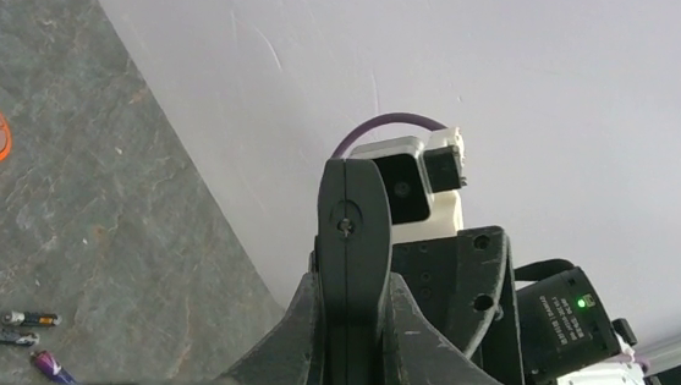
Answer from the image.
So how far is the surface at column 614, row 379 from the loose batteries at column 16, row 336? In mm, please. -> 469 millimetres
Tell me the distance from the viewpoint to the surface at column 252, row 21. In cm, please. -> 72.3 centimetres
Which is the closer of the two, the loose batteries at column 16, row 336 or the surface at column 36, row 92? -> the loose batteries at column 16, row 336
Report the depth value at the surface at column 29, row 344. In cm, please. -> 37.3 centimetres
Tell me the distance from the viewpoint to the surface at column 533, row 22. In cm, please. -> 68.7 centimetres
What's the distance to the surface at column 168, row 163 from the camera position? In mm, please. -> 677 millimetres
